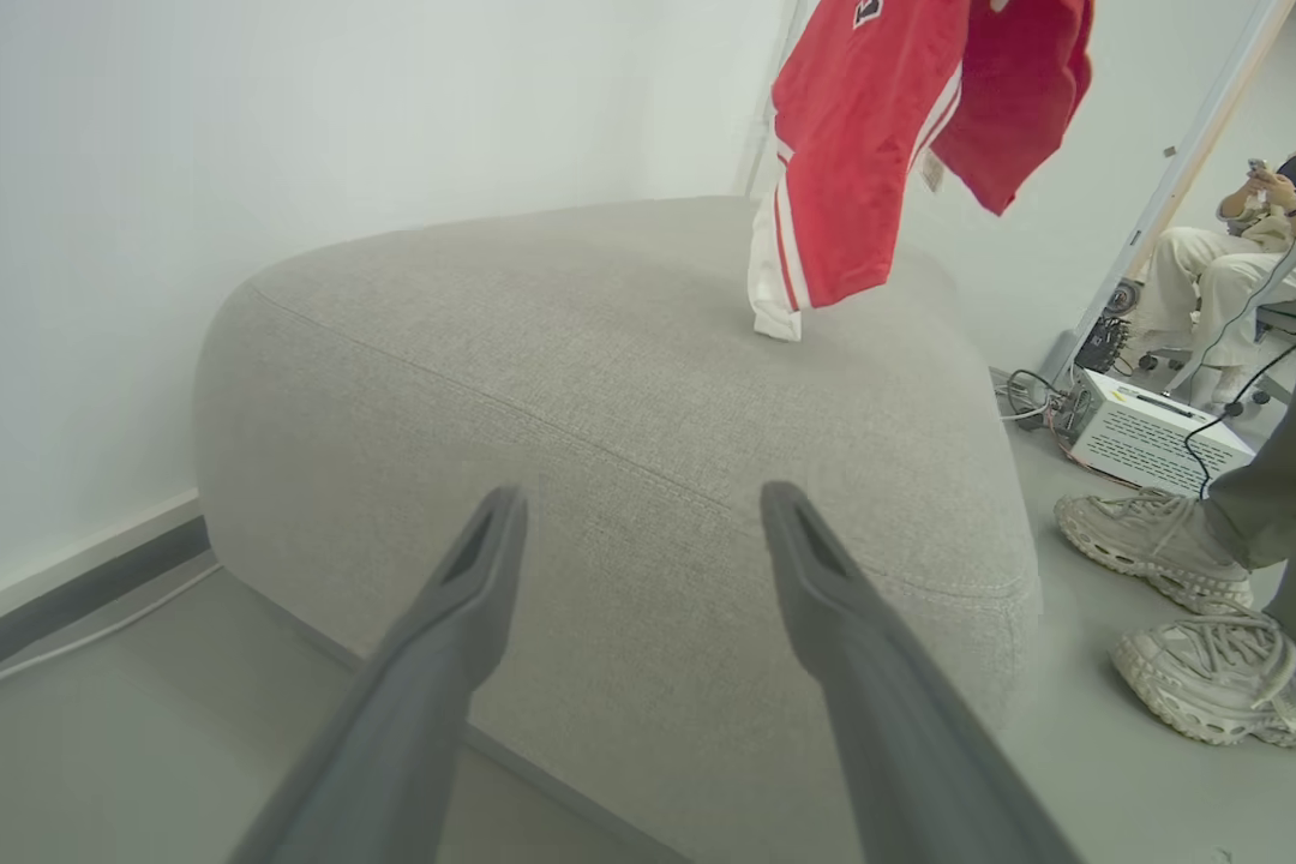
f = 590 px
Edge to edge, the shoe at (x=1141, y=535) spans 5.7 in.
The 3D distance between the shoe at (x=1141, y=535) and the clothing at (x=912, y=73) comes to 37.3 in.
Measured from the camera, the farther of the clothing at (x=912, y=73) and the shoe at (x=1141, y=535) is the shoe.
